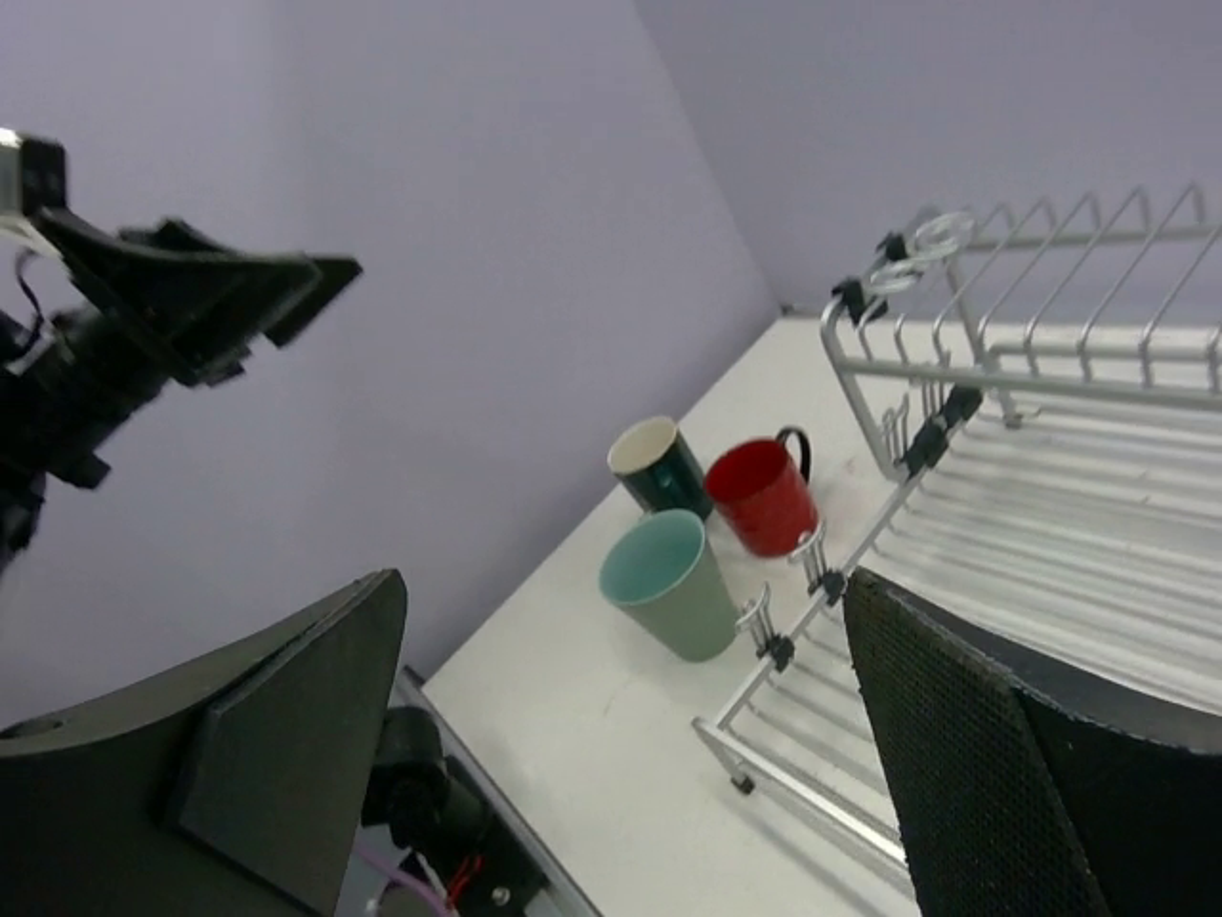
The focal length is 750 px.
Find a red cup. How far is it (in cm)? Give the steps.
Location: (766, 524)
Endpoints: (722, 513), (807, 483)
Size in the image = √((807 - 722)² + (513 - 483)²) = 90 px
True size ≈ 8.4 cm
Distance = focal length × true size / size in the image = 750 × 8.4 / 90 = 70.0 cm
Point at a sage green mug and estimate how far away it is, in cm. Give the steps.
Location: (680, 593)
Endpoints: (646, 628), (709, 547)
Size in the image = √((709 - 646)² + (628 - 547)²) = 103 px
True size ≈ 9.0 cm
Distance = focal length × true size / size in the image = 750 × 9.0 / 103 = 65.5 cm
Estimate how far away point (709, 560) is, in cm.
63.4
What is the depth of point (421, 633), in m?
0.921
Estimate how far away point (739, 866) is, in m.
0.524
